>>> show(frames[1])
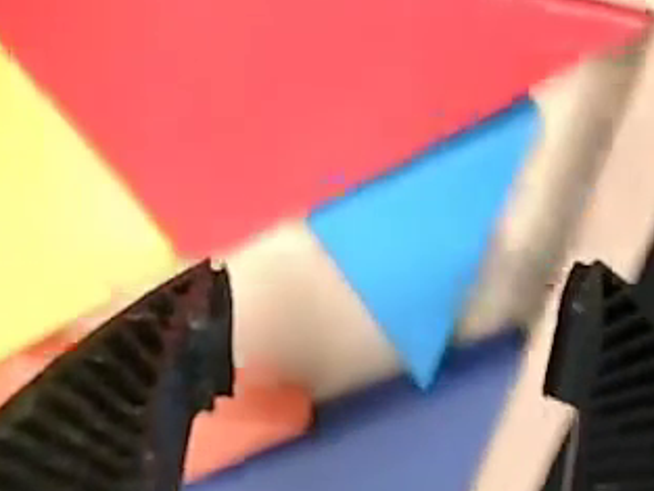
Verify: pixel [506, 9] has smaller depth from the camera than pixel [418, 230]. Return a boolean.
True
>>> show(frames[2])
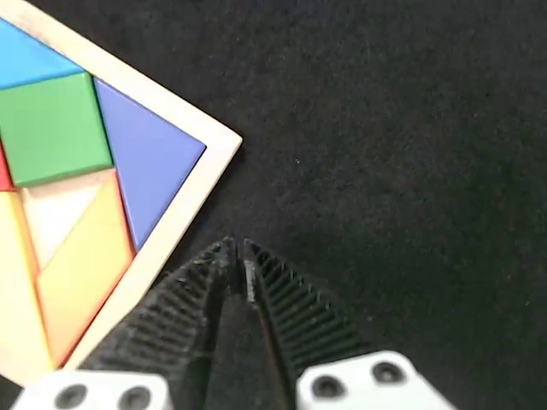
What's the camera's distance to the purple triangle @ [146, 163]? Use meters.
0.151
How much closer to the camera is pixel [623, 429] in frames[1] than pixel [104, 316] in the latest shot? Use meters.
0.047
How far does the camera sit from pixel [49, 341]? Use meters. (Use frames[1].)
0.149
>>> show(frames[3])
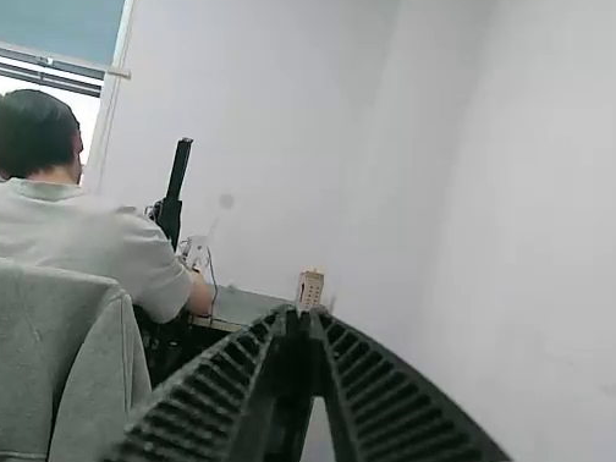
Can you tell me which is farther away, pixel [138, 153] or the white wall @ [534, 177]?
pixel [138, 153]
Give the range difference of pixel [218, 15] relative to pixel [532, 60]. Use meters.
1.047
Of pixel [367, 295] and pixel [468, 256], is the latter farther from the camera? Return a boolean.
False
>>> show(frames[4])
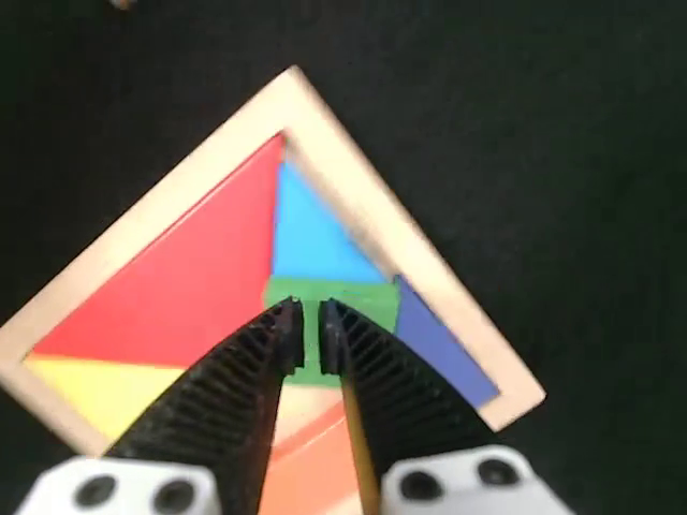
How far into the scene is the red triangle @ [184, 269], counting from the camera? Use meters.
0.138
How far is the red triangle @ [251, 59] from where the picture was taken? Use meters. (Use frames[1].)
0.121
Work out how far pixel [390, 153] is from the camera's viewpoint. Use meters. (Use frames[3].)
2.019
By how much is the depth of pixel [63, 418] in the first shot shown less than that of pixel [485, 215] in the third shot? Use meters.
1.169
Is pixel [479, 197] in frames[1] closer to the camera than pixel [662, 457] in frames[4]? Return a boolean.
True
